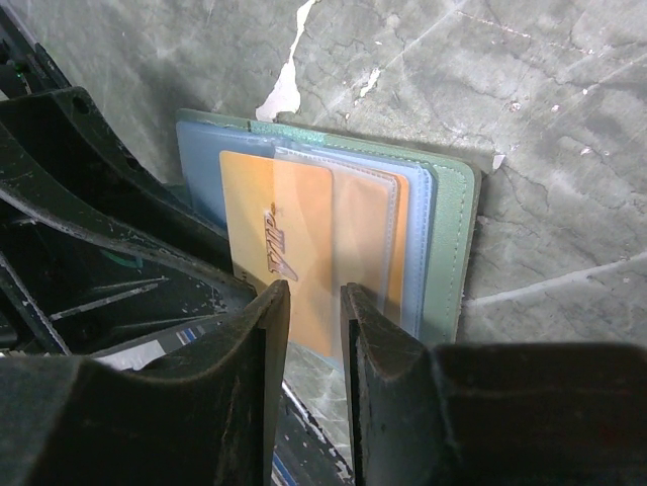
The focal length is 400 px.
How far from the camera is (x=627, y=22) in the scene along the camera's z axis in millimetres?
84

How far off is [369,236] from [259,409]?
0.217ft

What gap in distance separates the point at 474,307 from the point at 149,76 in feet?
0.681

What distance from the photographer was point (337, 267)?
14.9 cm

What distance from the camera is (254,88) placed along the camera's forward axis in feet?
0.544

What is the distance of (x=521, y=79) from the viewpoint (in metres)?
0.100

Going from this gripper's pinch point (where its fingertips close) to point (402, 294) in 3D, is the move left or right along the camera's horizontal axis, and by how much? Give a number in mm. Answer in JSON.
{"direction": "right", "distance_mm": 28}

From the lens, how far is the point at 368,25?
12.3 cm

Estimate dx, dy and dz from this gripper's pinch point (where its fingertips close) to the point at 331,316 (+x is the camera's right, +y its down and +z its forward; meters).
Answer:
(0.003, 0.014, 0.013)

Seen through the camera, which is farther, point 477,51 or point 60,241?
point 60,241

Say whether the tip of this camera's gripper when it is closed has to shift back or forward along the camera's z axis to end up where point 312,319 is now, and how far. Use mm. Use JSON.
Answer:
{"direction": "forward", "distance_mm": 20}

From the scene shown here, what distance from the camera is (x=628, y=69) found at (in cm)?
8.6

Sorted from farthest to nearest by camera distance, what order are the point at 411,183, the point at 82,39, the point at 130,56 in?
the point at 82,39 → the point at 130,56 → the point at 411,183

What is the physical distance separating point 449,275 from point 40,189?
0.144 meters

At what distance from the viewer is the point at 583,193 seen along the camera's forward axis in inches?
3.86

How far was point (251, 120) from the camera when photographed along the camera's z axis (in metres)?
0.164

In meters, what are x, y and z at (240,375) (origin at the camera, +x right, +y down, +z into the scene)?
(-0.017, 0.025, 0.073)

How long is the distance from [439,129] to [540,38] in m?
0.033

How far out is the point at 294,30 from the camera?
0.143 meters

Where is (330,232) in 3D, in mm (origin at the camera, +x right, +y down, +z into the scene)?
(0, -3, 144)

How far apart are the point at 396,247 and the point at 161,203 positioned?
0.110m

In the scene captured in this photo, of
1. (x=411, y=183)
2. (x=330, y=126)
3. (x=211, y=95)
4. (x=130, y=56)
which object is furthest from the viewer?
(x=130, y=56)

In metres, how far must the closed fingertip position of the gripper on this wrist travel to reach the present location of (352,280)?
0.011

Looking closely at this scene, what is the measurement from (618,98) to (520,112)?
0.021m

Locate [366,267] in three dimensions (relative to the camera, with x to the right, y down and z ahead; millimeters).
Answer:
(12, 10, 141)

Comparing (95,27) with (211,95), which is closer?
(211,95)

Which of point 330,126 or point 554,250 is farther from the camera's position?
point 330,126
